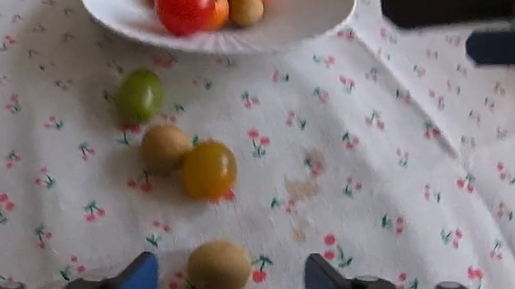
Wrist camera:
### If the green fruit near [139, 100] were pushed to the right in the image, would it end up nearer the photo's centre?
Yes

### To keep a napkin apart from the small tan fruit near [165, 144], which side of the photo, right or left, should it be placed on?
Right

